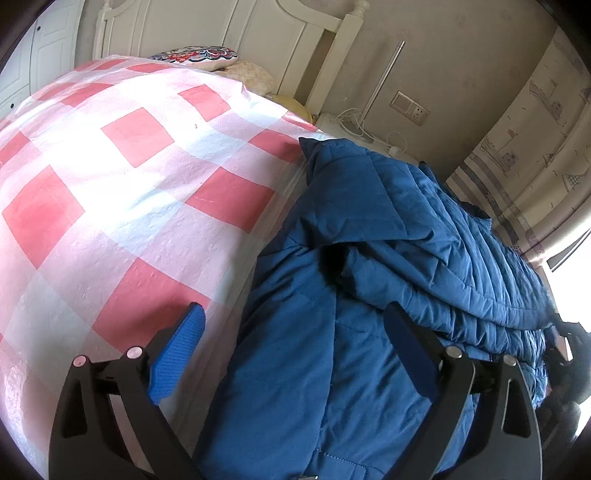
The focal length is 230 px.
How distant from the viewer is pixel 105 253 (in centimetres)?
10.2

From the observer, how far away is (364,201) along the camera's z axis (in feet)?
0.45

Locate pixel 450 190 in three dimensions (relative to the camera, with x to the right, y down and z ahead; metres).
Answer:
(0.611, -0.200, 0.725)

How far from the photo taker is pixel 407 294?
0.405ft

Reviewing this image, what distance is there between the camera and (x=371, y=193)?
0.14 metres

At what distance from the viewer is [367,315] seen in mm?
124

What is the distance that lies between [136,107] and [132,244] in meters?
0.13

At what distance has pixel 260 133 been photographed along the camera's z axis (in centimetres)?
24.5

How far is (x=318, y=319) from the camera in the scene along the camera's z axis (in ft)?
0.36

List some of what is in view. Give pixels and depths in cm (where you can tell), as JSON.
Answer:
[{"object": "bed", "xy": [122, 192], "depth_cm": 12.1}, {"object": "patterned curtain", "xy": [535, 147]}, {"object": "white headboard", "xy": [236, 33]}, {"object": "patterned pillow", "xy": [195, 55]}, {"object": "blue padded jacket", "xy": [369, 280], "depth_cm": 12.1}, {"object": "wall socket", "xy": [410, 107], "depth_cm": 76.2}]

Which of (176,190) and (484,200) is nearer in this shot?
(176,190)

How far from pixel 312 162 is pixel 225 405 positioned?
7.09 inches

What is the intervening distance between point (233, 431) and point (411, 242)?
13.4 centimetres

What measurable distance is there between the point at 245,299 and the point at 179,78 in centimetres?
26.2

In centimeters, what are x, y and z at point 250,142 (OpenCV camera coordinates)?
(-4.6, -10.6, 22.6)

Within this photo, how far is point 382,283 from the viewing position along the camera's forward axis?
0.12 m

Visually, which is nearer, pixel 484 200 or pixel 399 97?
pixel 484 200

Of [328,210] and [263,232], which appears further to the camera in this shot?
[263,232]
